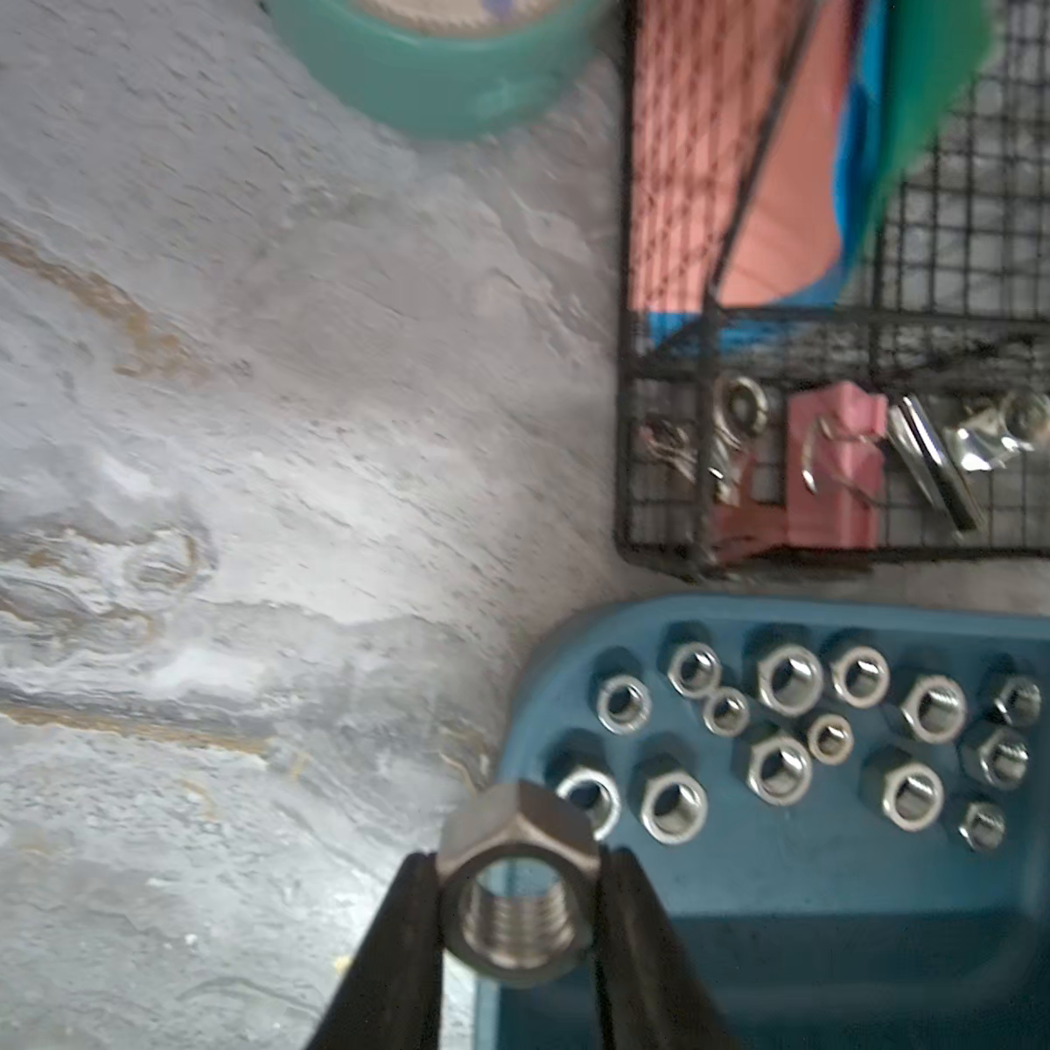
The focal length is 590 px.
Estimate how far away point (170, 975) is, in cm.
19.5
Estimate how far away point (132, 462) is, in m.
0.186
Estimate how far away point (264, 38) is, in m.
0.185
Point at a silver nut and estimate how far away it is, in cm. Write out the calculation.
Position in the image: (996, 749)
Endpoints: (960, 747), (1028, 764)
Apparent span = √((1028 - 960)² + (764 - 747)²) = 70 px
True span ≈ 2.7 cm
Depth = focal length × true span / apparent span = 590 × 2.7 / 70 = 22.8 cm
